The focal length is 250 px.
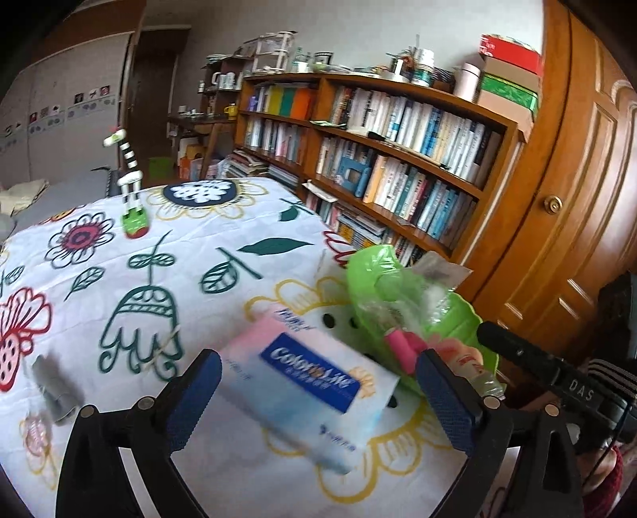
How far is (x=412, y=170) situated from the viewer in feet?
2.62

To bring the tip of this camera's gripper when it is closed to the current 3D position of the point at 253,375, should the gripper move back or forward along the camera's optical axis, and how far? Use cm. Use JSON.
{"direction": "forward", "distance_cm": 2.1}

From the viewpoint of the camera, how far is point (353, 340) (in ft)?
0.84

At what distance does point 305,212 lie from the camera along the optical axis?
0.45 meters

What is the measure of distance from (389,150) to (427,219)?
291 millimetres

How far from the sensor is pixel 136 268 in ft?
0.80

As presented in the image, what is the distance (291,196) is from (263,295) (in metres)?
0.29

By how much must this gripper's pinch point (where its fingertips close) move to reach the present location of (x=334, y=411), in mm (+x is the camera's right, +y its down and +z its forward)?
(9, 51, 15)

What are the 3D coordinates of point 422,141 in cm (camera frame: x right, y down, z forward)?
(36.6, -49.7, 72.2)

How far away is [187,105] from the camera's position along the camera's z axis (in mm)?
2517

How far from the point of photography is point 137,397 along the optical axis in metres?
0.15

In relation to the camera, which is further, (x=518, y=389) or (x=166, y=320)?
(x=518, y=389)

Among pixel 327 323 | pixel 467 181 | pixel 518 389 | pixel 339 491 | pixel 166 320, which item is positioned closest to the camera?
pixel 339 491

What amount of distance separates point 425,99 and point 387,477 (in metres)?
0.96

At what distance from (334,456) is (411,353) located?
100mm

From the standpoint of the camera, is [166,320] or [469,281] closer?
[166,320]

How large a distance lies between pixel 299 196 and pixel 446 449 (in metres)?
1.20

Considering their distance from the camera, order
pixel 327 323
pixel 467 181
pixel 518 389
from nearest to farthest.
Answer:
pixel 327 323
pixel 467 181
pixel 518 389

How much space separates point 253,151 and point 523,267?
5.079 feet

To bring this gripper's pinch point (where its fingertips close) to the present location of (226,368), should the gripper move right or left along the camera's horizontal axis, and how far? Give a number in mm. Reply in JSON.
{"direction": "left", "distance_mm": 63}

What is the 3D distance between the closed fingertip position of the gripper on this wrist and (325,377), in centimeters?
4.6

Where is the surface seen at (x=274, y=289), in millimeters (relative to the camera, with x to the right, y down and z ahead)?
(-53, 11, 283)

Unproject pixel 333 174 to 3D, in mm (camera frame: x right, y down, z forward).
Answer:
(59, -493, 1066)

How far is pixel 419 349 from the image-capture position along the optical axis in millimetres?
190

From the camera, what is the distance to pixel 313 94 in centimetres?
97.7

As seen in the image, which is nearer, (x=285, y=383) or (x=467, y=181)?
(x=285, y=383)

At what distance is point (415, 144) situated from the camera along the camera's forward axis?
0.75m
